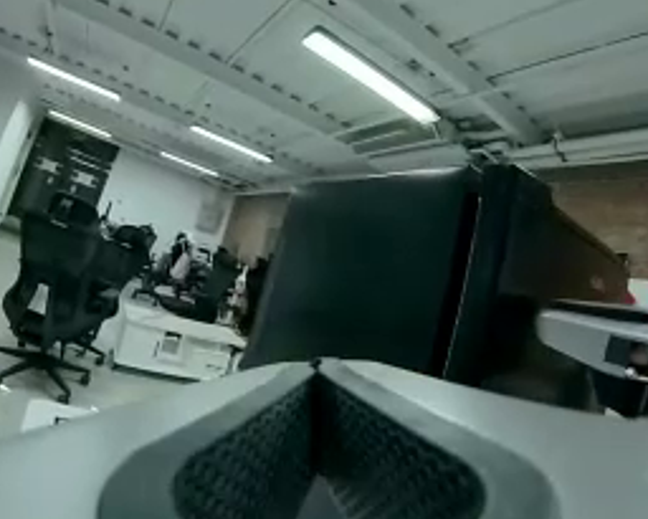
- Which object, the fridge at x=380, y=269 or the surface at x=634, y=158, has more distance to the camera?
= surface at x=634, y=158
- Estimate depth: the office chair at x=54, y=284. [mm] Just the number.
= 1861
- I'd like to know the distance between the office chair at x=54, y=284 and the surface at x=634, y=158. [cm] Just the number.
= 397
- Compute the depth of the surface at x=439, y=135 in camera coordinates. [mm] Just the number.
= 3346
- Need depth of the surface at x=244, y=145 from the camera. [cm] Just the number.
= 479
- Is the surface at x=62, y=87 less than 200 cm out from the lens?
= nope
